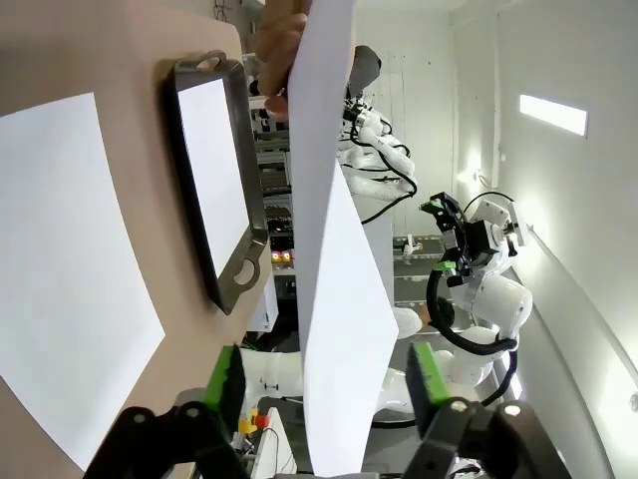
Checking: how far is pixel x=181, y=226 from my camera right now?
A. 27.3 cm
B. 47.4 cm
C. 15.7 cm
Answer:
B
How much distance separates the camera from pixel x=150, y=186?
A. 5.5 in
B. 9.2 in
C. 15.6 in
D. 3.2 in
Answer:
C
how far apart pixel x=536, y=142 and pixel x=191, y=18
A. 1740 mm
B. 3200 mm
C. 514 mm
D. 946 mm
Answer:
B
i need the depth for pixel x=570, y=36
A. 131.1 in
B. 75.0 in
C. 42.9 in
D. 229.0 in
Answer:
B
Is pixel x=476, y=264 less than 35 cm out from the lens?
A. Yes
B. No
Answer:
B
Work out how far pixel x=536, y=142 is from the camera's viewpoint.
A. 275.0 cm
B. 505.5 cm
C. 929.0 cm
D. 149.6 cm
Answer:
A
